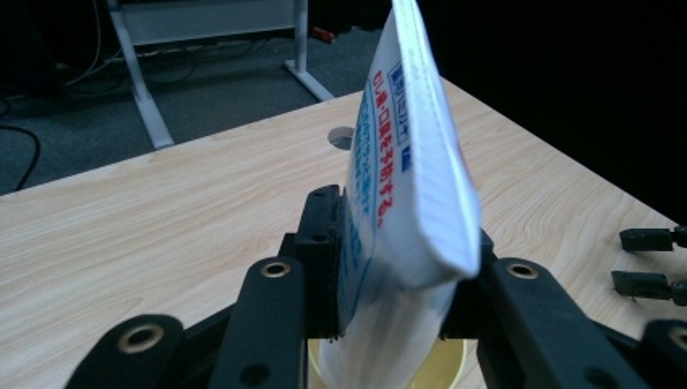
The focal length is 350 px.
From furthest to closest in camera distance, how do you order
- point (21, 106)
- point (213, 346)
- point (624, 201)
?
point (21, 106) → point (624, 201) → point (213, 346)

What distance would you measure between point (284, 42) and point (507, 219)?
1.94 m

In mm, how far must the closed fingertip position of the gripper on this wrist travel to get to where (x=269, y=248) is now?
231

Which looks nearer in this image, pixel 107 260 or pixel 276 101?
pixel 107 260

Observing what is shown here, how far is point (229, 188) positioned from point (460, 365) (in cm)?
28.2

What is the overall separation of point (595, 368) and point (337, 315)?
0.05m

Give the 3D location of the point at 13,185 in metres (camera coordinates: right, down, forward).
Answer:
(-1.062, -0.030, 1.123)

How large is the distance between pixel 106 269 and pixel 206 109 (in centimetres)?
134.5

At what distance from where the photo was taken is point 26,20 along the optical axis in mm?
1048

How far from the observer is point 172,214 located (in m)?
0.34

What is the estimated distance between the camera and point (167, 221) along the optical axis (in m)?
0.33

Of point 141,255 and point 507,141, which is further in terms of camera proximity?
point 507,141

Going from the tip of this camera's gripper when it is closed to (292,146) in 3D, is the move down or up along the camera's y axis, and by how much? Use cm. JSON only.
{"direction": "up", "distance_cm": 6.6}

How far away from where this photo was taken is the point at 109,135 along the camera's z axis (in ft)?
4.36

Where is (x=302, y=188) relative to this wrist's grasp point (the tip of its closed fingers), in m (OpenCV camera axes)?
(-0.055, -0.014, 0.270)

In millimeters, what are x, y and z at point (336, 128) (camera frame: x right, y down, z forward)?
(-10, -87, 465)

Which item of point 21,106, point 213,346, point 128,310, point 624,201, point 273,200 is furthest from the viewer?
point 21,106

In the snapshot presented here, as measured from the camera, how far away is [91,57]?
1.51 m

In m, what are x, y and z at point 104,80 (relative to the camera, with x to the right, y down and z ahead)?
(-1.073, -0.514, 1.564)

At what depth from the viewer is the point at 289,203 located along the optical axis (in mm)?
368

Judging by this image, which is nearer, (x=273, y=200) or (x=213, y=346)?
(x=213, y=346)

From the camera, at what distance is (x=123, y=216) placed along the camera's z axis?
332mm

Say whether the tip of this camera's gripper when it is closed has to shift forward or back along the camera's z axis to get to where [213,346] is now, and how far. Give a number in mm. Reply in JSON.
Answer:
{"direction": "back", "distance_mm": 46}

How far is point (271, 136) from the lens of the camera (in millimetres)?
439

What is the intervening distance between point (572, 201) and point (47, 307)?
529 mm

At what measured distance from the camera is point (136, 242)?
0.32 m

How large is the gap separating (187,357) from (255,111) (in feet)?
5.16
